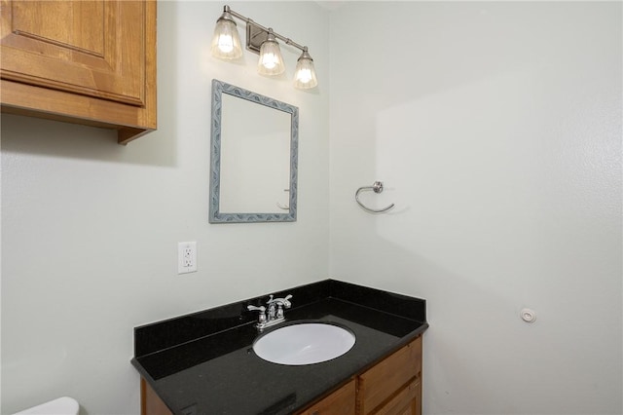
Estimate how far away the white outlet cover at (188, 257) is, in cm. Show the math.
Endpoints: (187, 241), (187, 273)
True size ≈ 13.1 cm
Size in the image = 273 − 241 = 32 px
Focal length ≈ 300 px
Depth = focal length × true size / size in the image = 300 × 13.1 / 32 = 122.8 cm
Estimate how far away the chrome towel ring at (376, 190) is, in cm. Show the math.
Endpoints: (365, 185), (381, 213)
True size ≈ 17.6 cm
Size in the image = √((381 − 365)² + (213 − 185)²) = 32 px
Depth = focal length × true size / size in the image = 300 × 17.6 / 32 = 165.0 cm
